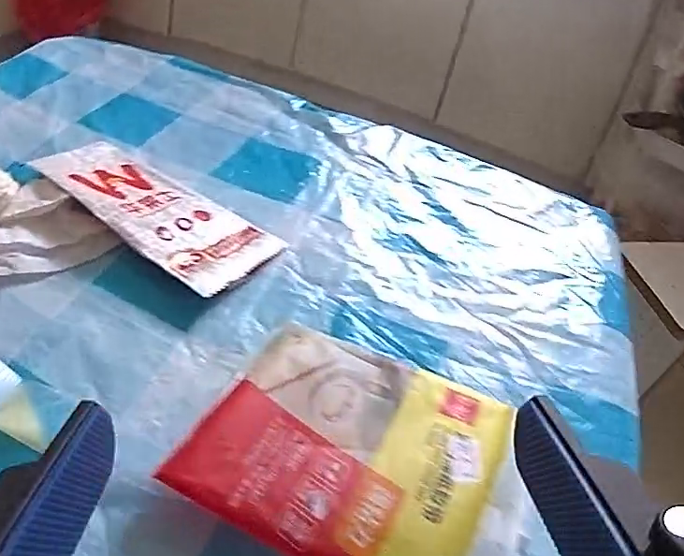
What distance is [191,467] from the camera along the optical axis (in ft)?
0.590

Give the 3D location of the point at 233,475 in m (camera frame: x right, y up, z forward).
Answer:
(-0.035, -0.066, 0.180)

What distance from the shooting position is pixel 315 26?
49.20 inches

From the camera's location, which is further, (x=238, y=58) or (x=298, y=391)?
(x=238, y=58)

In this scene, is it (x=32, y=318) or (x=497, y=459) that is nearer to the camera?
(x=497, y=459)

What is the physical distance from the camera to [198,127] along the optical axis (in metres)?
0.379

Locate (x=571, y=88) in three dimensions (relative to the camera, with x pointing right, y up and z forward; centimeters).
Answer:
(48.8, 39.4, 110.3)

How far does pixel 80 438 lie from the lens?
0.314 feet

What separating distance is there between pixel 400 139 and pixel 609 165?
31.98 inches

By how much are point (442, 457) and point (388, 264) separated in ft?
0.435

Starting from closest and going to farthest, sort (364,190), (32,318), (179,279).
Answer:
(32,318) < (179,279) < (364,190)

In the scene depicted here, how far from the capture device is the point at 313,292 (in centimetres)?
28.4

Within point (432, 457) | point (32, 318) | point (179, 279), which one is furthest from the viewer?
point (179, 279)

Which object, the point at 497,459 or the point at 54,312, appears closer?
the point at 497,459

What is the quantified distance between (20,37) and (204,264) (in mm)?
1477

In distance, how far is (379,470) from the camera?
193 millimetres

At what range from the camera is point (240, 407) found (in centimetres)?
20.4

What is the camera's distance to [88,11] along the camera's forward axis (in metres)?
1.263

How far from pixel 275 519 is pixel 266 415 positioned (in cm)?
4.3

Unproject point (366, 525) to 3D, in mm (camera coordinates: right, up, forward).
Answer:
(8, -80, 174)

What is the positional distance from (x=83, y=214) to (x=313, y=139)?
6.88 inches

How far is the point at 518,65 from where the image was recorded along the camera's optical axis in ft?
3.687

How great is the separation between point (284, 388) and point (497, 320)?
13.2cm
